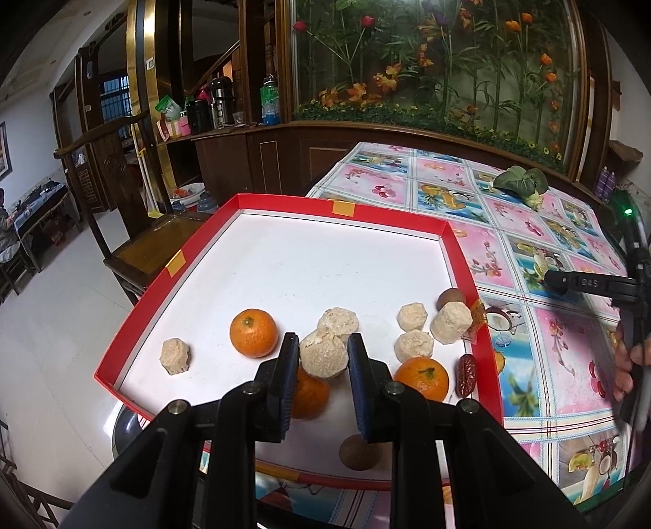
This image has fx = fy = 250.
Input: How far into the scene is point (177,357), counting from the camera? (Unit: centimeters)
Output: 14.1 cm
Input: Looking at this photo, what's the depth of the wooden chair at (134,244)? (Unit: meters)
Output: 0.783 m
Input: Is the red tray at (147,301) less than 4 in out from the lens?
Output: No
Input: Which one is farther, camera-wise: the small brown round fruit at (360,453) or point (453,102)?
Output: Point (453,102)
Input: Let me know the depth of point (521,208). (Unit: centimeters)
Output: 38.9 cm
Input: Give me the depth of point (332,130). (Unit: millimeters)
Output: 1203 mm
